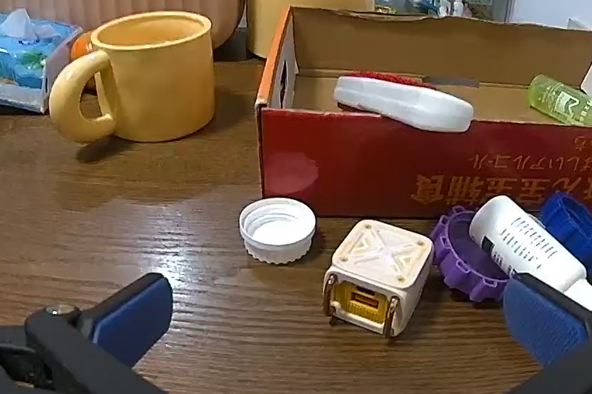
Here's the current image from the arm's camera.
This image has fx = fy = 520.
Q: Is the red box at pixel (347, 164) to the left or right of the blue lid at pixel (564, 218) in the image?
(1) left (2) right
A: 1
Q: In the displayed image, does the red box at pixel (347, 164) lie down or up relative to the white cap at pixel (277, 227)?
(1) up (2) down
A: 1
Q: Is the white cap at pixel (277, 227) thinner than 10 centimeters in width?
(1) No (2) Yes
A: 2
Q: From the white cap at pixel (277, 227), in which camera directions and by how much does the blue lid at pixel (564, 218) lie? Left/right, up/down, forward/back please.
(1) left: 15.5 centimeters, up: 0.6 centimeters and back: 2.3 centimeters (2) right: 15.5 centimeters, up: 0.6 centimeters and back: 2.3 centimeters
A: 2
